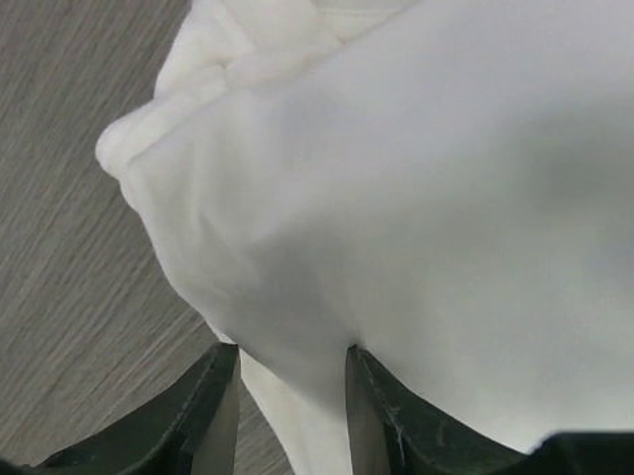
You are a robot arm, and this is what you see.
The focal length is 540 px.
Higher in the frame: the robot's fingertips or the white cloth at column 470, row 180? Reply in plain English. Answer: The white cloth at column 470, row 180 is higher in the frame.
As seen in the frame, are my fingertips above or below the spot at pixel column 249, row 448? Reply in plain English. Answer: In the frame, the fingertips are above the spot at pixel column 249, row 448.
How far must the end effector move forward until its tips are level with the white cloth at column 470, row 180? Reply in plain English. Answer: Close to 0.029m.
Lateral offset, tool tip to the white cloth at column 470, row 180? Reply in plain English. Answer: Around 0.047m to the right.
